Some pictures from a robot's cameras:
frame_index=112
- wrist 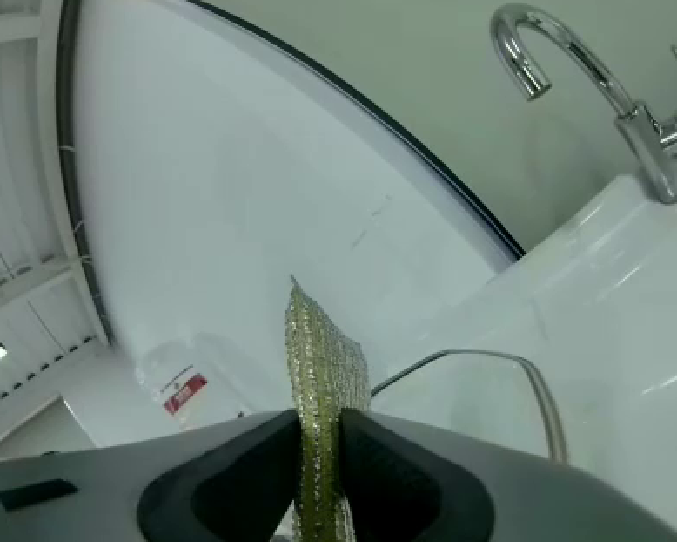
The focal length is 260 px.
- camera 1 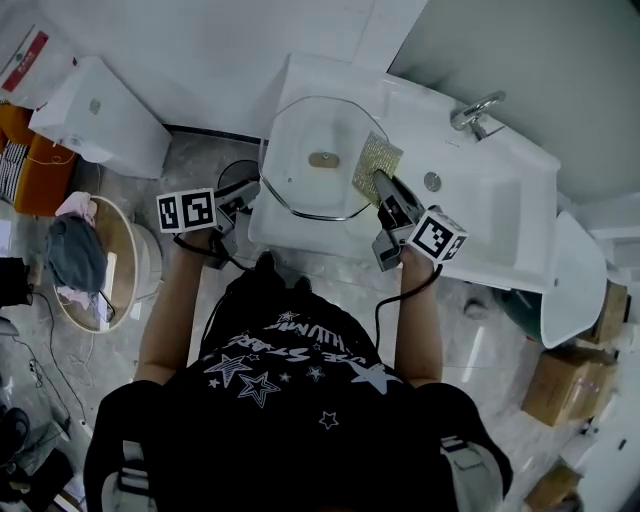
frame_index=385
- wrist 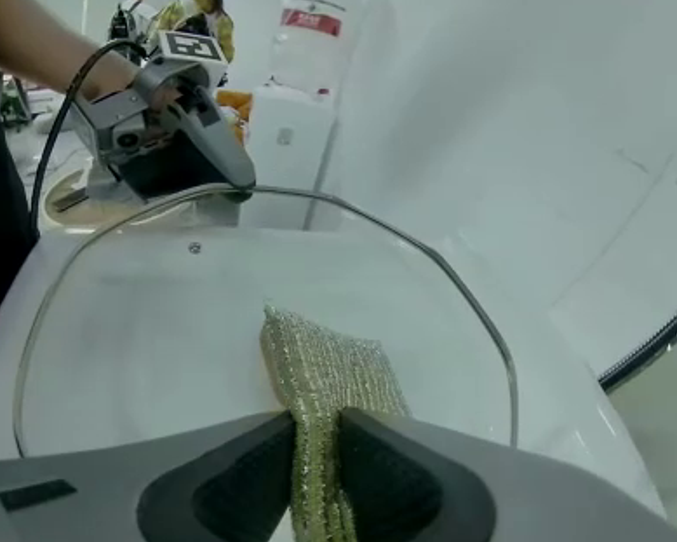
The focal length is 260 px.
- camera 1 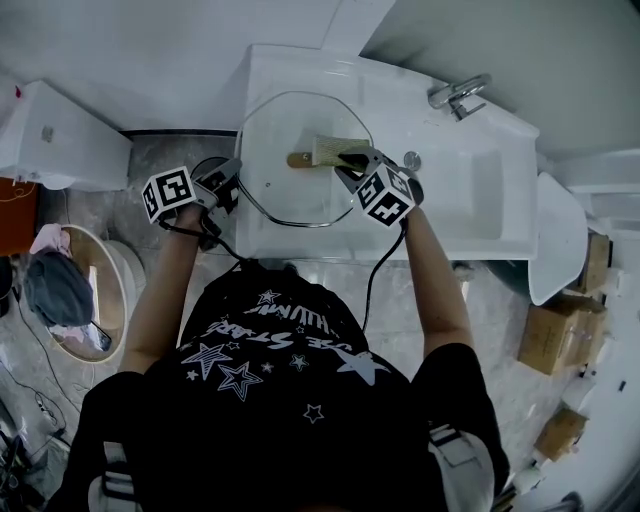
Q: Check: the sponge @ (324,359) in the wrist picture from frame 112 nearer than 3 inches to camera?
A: Nope
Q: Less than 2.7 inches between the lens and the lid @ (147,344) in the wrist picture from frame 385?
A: Nope
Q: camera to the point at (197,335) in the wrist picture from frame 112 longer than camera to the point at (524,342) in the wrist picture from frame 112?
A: Yep
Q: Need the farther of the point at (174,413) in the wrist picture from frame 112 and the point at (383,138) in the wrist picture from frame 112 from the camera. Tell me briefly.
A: The point at (174,413) in the wrist picture from frame 112 lies farther out.
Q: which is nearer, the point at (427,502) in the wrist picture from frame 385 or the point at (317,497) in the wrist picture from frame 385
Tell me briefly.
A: Going with the point at (427,502) in the wrist picture from frame 385.
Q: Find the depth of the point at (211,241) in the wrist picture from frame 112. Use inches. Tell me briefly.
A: The point at (211,241) in the wrist picture from frame 112 sits about 26.8 inches away.
